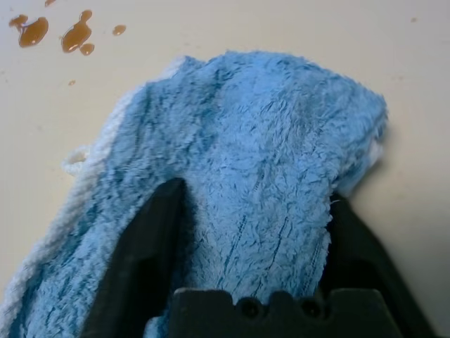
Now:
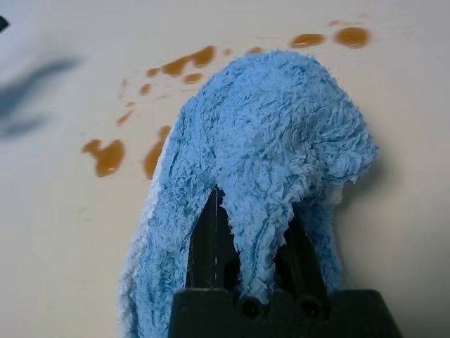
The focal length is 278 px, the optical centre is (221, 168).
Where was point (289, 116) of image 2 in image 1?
moved
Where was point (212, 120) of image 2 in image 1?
moved
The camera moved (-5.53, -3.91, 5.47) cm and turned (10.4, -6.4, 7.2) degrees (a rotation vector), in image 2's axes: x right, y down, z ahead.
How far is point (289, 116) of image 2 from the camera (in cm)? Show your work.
Match in image 1: it moved, so can't triangulate
Depth by eye ≈ 9.4 cm
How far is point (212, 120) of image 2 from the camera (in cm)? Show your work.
Match in image 1: it moved, so can't triangulate
Depth by eye ≈ 11.0 cm
